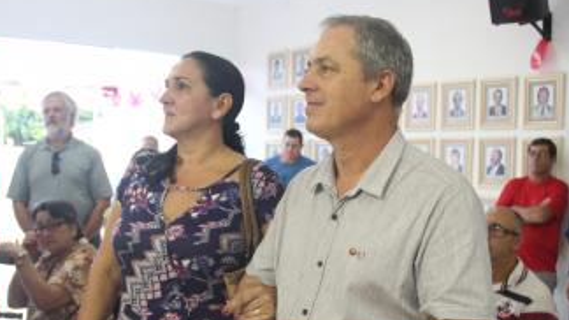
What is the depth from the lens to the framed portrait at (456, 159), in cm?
597.3
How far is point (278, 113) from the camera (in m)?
7.672
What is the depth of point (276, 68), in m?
7.609
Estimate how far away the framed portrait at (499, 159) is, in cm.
571.1
